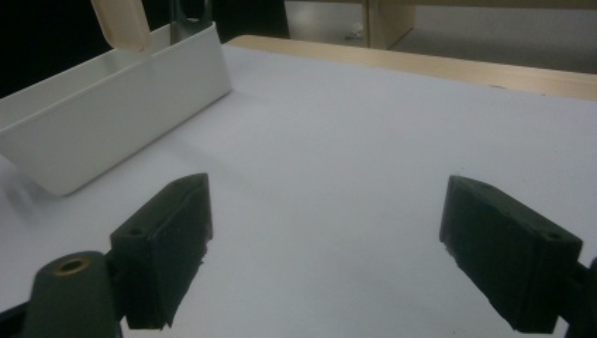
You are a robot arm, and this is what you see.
how far is point (x=510, y=203) from point (x=100, y=226) in real life
=> ~337 millimetres.
Tell me if point (x=100, y=226) is nearer to the camera than 740 millimetres.
=> Yes.
How far back is point (x=303, y=38) relative to point (x=510, y=203), as seen by the camera?
=> ~2238 millimetres.
Measure how far point (x=149, y=278) and point (x=330, y=64) are from each other.
=> ~443 millimetres.
What's the distance from my viewpoint to point (x=140, y=68)?
=> ~343 millimetres.
How far is point (x=149, y=278) from where the picture was taken?
=> ~65 millimetres.
Is point (x=534, y=190) farther from the camera than point (x=330, y=64), or is it the other way around?
=> Point (x=330, y=64).
